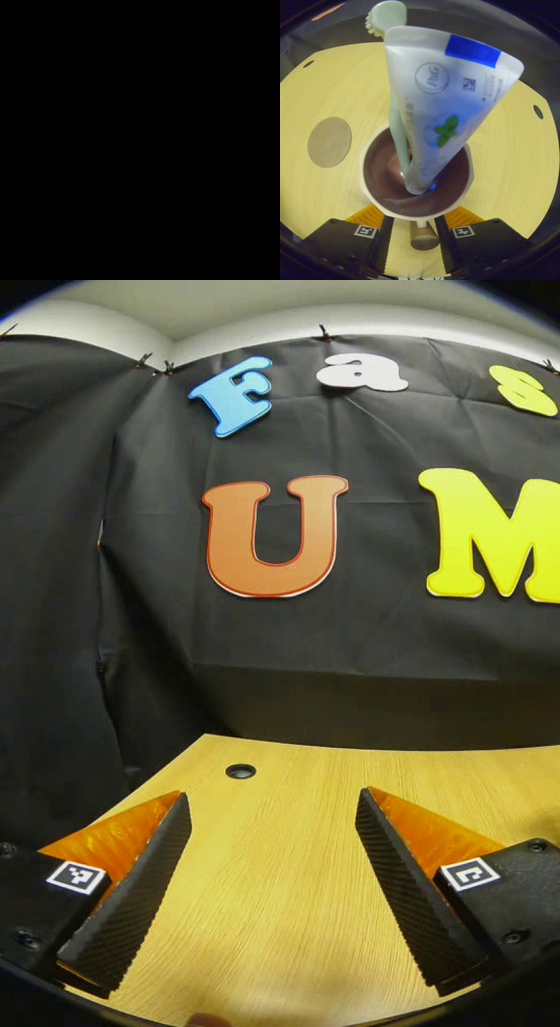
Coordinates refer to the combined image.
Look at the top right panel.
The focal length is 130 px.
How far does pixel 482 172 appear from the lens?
17.9 centimetres

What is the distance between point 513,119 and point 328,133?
0.37 meters

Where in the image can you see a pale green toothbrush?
(397,132)

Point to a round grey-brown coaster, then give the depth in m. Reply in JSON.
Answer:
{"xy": [329, 142], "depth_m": 0.153}

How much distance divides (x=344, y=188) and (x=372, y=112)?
0.14 m

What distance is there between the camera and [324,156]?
145 mm

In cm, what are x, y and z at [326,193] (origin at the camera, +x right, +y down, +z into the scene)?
(-13.3, 8.7, 12.5)

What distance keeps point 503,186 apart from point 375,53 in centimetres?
47.2

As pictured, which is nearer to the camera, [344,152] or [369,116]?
[344,152]

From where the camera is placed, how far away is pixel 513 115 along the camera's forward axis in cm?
22.8

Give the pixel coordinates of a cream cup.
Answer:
(367,183)

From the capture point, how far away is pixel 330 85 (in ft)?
0.65

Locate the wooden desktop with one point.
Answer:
(293, 202)

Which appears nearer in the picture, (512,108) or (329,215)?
(329,215)

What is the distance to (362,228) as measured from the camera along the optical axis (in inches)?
2.28

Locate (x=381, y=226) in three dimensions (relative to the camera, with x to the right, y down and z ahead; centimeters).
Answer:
(-2.8, 7.5, 7.1)

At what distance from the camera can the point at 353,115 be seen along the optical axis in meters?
0.17

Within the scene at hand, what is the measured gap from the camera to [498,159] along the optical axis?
7.45 inches

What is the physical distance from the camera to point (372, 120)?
174mm

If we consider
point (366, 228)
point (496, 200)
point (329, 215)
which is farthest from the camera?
point (496, 200)

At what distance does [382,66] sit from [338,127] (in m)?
0.18
